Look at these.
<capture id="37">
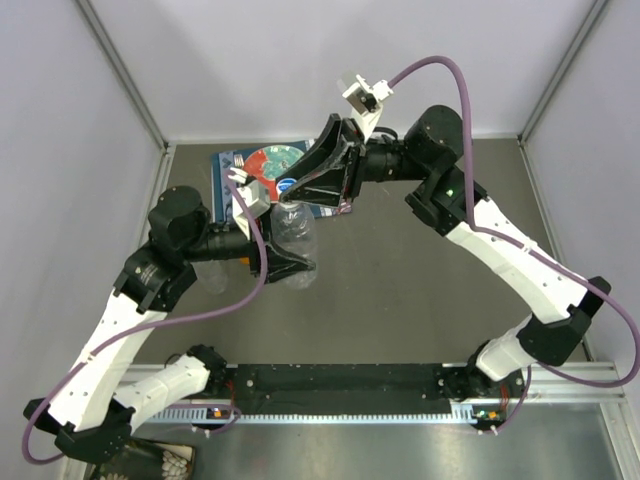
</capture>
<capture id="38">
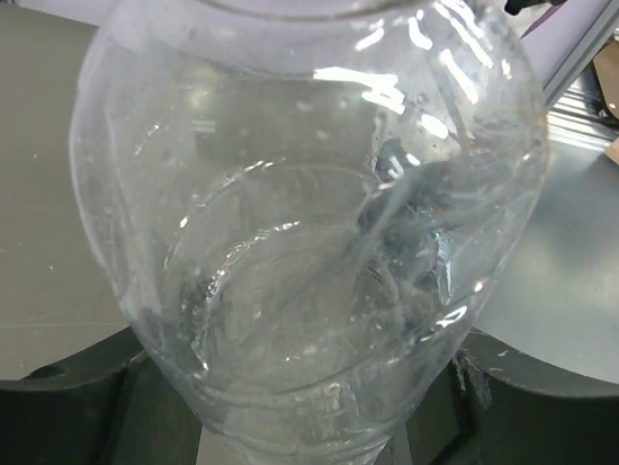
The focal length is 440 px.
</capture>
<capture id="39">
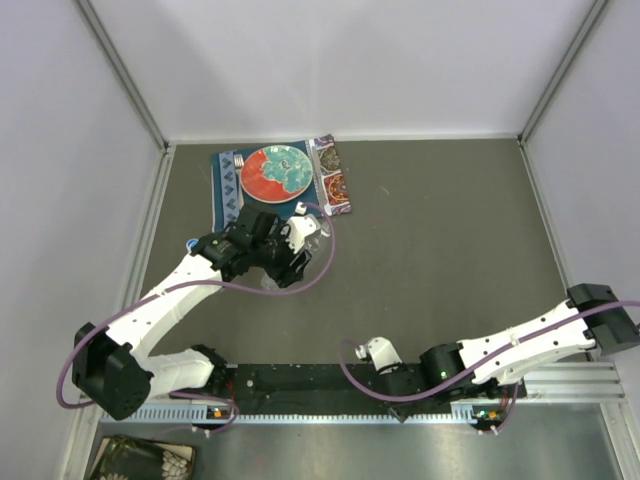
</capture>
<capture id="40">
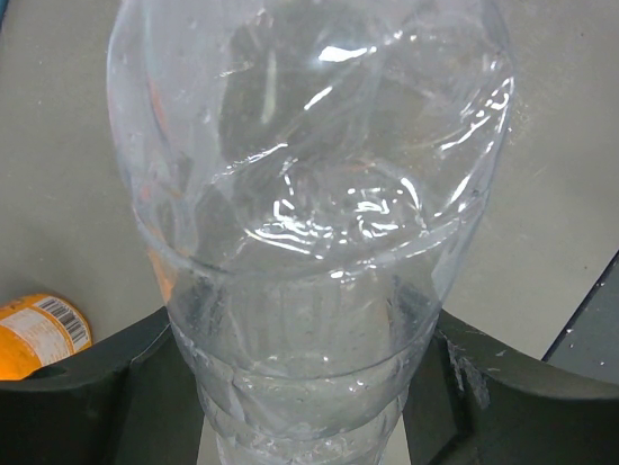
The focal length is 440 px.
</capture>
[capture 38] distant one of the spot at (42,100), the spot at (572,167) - the spot at (572,167)
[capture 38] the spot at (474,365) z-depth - 8.1 centimetres
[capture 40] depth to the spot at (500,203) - 28.2 centimetres
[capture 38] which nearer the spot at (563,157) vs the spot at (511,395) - the spot at (511,395)
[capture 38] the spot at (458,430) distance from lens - 8.4 centimetres
